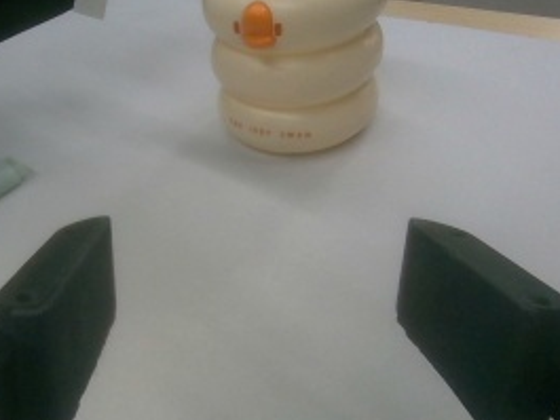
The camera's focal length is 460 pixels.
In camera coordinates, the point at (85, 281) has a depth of 7.6 cm.
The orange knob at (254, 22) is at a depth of 22.9 cm.
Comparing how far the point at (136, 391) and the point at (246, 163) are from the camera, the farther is the point at (246, 163).
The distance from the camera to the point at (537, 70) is 35.0 cm.
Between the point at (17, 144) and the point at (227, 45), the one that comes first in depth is the point at (227, 45).
